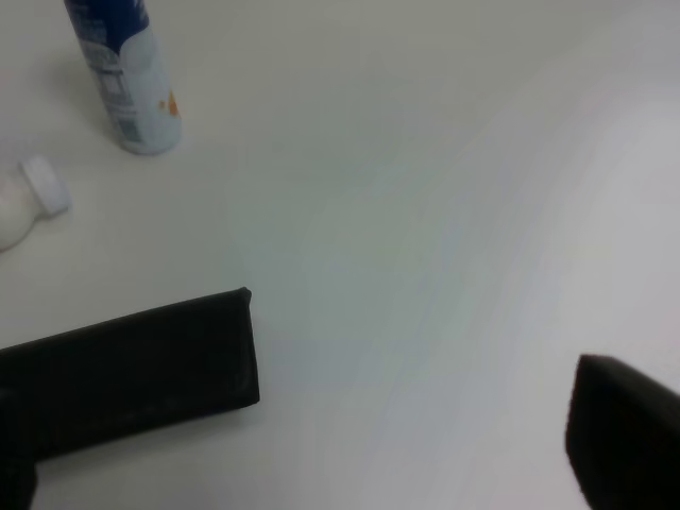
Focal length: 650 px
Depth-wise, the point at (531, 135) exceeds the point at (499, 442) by 6 inches.
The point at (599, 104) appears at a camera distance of 22 inches.
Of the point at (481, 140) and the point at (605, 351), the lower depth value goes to the point at (605, 351).
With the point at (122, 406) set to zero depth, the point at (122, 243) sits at 4 inches.
